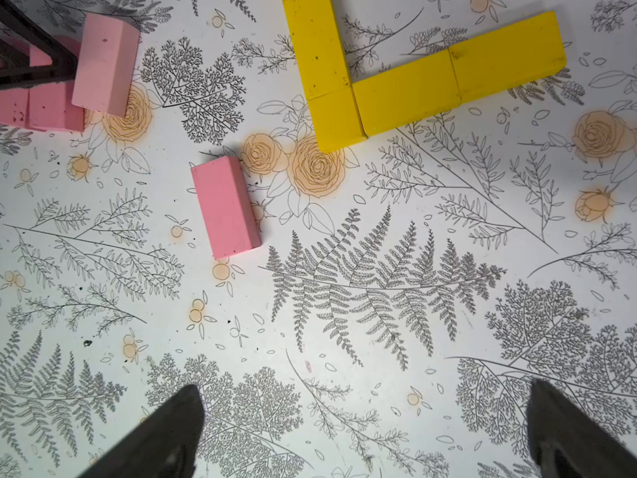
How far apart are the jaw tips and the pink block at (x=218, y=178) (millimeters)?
173 mm
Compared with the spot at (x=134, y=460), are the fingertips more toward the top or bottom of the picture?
top
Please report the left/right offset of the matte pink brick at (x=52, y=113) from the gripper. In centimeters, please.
22.3 cm left
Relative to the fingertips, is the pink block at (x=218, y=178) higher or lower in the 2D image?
higher
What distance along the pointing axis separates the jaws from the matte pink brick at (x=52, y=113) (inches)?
6.9 in
